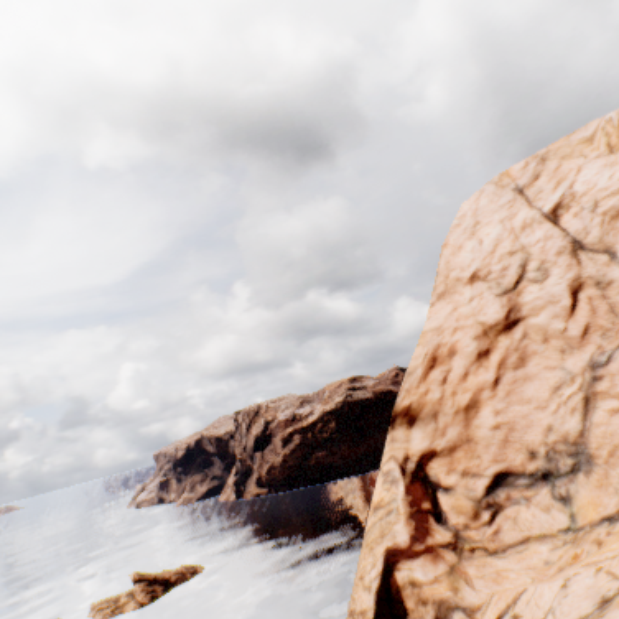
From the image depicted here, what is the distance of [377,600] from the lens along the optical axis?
27.9 metres

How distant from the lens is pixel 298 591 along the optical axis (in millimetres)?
40341

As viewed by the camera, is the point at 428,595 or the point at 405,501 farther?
the point at 405,501

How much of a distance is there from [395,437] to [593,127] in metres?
26.5

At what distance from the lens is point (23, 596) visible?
218 feet

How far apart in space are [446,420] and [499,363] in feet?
17.7

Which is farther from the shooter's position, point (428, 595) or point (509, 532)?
point (509, 532)

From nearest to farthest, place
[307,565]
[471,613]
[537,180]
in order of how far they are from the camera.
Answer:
[471,613], [537,180], [307,565]

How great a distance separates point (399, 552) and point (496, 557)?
544cm

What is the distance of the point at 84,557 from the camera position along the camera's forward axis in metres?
82.0

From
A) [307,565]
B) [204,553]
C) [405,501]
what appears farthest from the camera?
[204,553]

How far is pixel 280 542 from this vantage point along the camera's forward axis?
57.1 m

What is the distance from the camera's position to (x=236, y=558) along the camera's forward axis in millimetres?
55620

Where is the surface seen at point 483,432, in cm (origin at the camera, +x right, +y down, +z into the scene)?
(1156, 797, 3422)

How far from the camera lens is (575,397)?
30.1 metres

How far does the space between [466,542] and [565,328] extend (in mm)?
14416

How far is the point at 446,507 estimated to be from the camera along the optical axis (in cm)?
3408

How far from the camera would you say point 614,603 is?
1757cm

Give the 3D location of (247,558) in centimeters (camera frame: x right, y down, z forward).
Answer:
(-571, 2440, 5431)

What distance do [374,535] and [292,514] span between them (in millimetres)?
40824

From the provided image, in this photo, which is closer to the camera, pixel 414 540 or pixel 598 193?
pixel 414 540

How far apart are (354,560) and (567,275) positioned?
28.1 meters

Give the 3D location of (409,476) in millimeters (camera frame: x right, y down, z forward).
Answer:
(6916, 11170, 35815)
